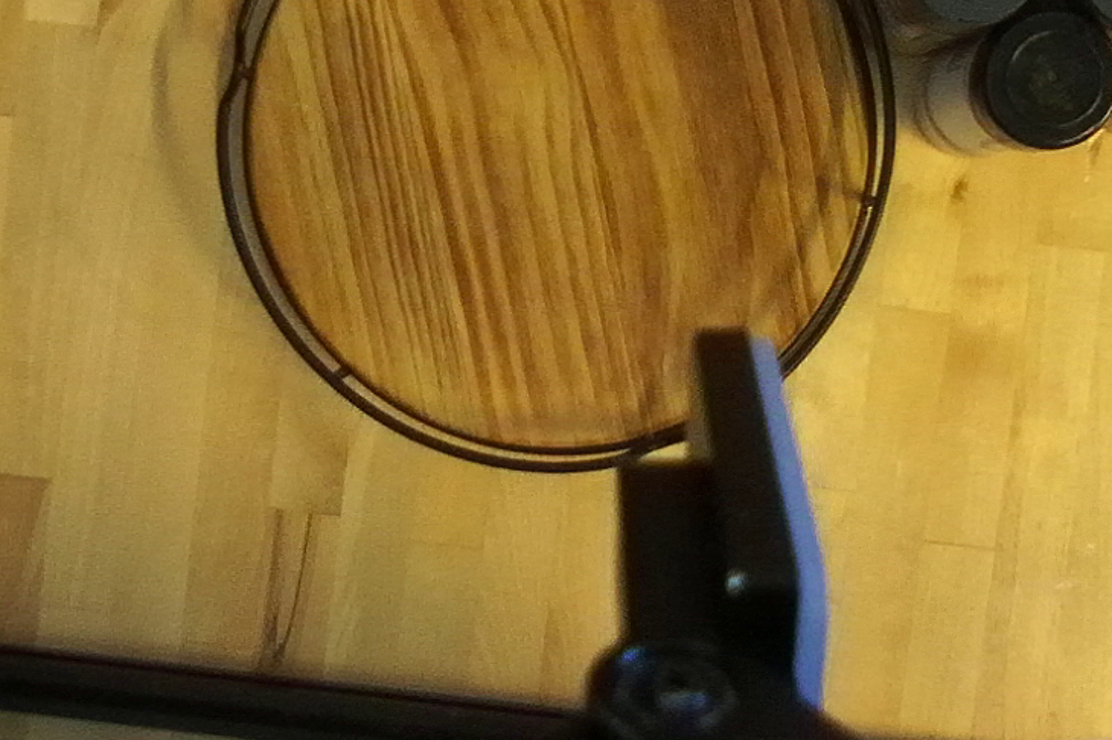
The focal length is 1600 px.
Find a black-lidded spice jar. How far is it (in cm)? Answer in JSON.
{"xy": [1015, 92], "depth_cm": 50.0}
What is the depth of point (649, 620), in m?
0.12
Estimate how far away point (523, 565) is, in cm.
62.0
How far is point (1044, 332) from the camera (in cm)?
61.2
